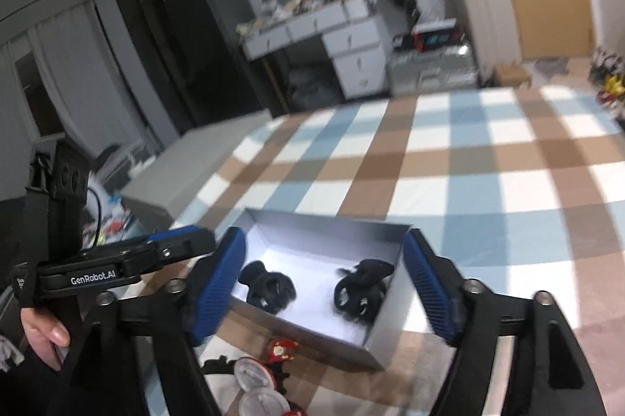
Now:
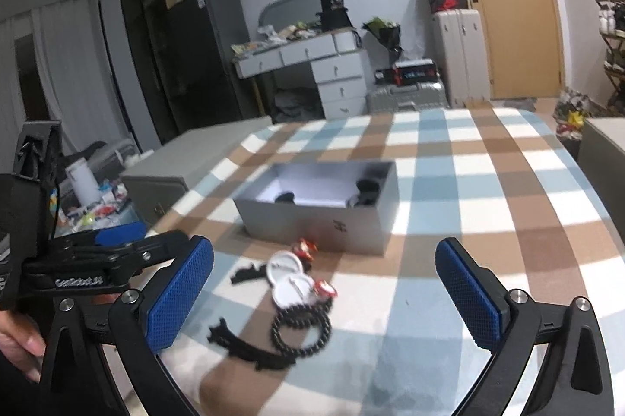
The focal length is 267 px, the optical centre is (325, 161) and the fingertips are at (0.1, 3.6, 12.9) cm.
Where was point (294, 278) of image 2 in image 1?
[263, 395]
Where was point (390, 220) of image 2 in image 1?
[403, 311]
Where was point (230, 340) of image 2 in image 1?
out of view
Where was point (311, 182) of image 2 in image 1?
[298, 233]
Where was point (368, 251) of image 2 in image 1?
[364, 362]
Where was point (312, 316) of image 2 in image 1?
out of view
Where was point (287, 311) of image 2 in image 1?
out of view
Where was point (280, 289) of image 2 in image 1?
[246, 405]
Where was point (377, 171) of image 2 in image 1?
[390, 230]
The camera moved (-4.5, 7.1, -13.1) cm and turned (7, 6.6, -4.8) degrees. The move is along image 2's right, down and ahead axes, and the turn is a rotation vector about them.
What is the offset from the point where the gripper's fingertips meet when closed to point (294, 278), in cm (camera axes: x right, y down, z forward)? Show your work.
Match in image 1: (263, 395)
Lens distortion: too large to triangulate
Estimated depth ~ 23.9 cm
Right of the camera ~ -3.1 cm
Down from the camera ~ 11.3 cm
Offset = (right, down, depth) - fingertips = (-3.1, 11.3, 23.9) - (0.1, 3.6, 12.9) = (-3.2, 7.7, 11.0) cm
Between the fingers? no
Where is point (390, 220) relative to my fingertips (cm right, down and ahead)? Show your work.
Match in image 1: (403, 311)
Lens distortion: too large to triangulate
Estimated depth ~ 28.5 cm
Right of the camera ~ 7.2 cm
Down from the camera ~ 6.6 cm
Offset = (right, down, depth) - fingertips = (7.2, 6.6, 28.5) - (0.1, 3.6, 12.9) = (7.1, 3.0, 15.6) cm
Between the fingers? no
